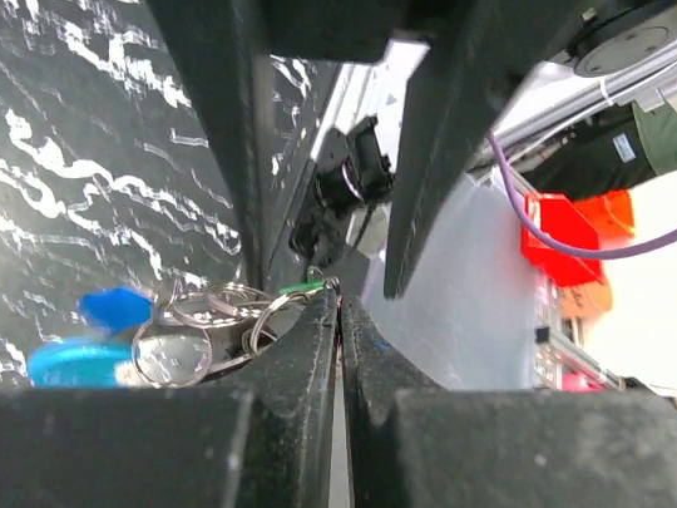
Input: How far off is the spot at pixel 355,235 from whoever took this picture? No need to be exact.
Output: About 64 cm from the camera.
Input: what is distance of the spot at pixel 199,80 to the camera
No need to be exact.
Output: It's 11 cm away.
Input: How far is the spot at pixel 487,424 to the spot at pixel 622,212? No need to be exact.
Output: Straight line: 260 cm.
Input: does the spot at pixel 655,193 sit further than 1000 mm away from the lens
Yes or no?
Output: Yes.
